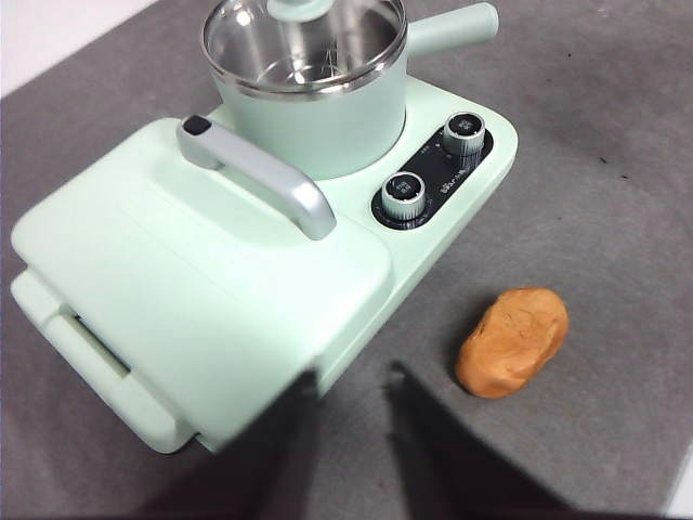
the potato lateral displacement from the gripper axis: 10.5 cm to the right
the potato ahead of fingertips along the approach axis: 18.4 cm
